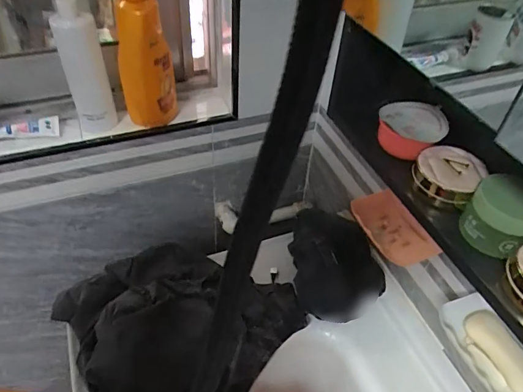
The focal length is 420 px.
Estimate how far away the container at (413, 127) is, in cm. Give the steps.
Edges: (377, 130), (449, 130)
Actual span: about 8.7 cm
Span in the image = 449 - 377 = 72 px
Distance = focal length * actual span / span in the image = 420 * 8.7 / 72 = 50.7 cm
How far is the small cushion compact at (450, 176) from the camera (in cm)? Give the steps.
Edges: (419, 153), (473, 193)
Actual span: about 7.3 cm
Span in the image = sqrt((473 - 419)^2 + (193 - 153)^2) = 67 px
Distance = focal length * actual span / span in the image = 420 * 7.3 / 67 = 45.8 cm
